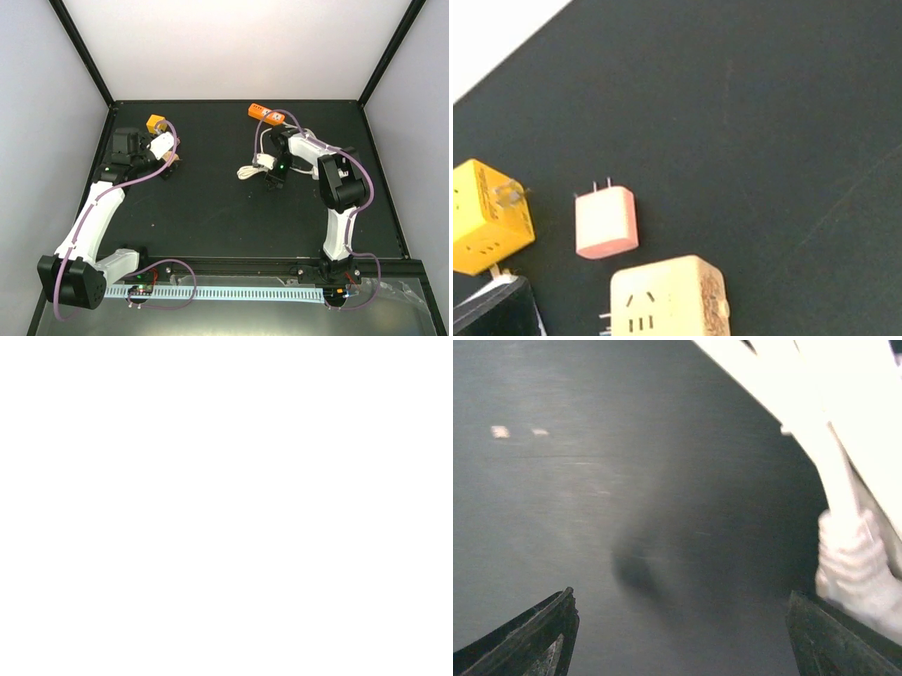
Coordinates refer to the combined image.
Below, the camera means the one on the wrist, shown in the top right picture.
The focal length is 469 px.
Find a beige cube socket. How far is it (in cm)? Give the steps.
Pixel: (670, 312)
Opposite edges: (610, 324), (727, 302)
Size in the image = sqrt((727 - 610)^2 + (324 - 302)^2) = 119 px
Actual size ≈ 7.2 cm
Distance = focal length * actual size / size in the image = 469 * 7.2 / 119 = 28.4 cm
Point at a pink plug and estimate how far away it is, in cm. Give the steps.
Pixel: (605, 222)
Opposite edges: (604, 188), (608, 256)
Size in the image = sqrt((608 - 604)^2 + (256 - 188)^2) = 68 px
Actual size ≈ 5.2 cm
Distance = focal length * actual size / size in the image = 469 * 5.2 / 68 = 35.9 cm
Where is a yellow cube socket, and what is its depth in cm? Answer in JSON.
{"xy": [471, 217], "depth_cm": 33.3}
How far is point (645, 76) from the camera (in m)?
0.425
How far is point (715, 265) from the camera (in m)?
0.332
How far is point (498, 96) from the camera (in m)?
0.468
